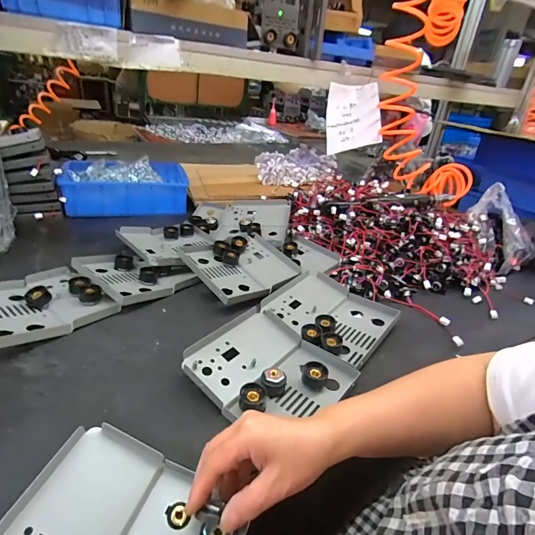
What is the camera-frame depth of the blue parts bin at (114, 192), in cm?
91.4
